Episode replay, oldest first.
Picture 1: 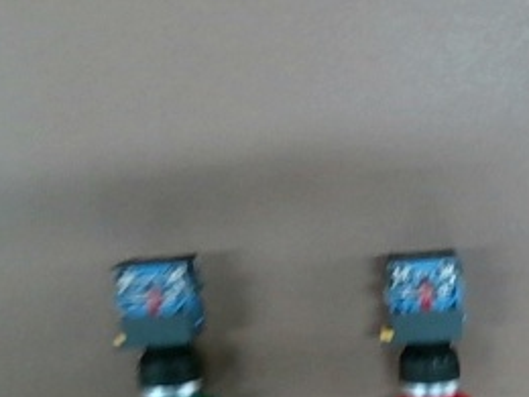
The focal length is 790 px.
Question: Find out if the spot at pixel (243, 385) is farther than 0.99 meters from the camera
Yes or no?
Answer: No.

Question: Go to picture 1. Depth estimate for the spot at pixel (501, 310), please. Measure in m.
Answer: 0.373 meters.

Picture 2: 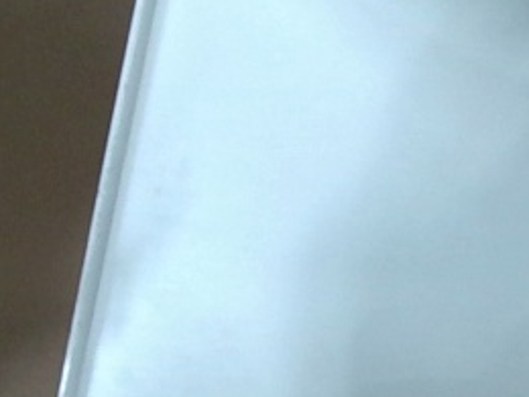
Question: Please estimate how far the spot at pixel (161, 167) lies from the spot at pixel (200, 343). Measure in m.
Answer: 0.050 meters.

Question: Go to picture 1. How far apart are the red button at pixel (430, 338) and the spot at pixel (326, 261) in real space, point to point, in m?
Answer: 0.065 meters.

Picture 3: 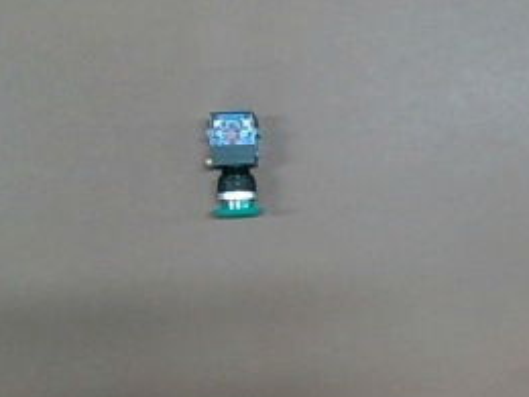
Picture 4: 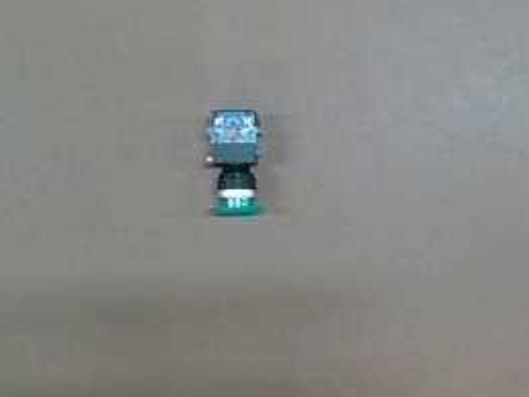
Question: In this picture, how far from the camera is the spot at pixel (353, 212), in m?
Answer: 0.625 meters.

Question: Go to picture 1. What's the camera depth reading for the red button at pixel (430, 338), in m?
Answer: 0.352 meters.

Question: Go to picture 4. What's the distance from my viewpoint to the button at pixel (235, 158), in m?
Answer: 0.608 meters.

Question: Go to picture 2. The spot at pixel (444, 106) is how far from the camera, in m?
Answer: 0.207 meters.

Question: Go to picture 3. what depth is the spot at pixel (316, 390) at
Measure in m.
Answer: 0.634 meters.

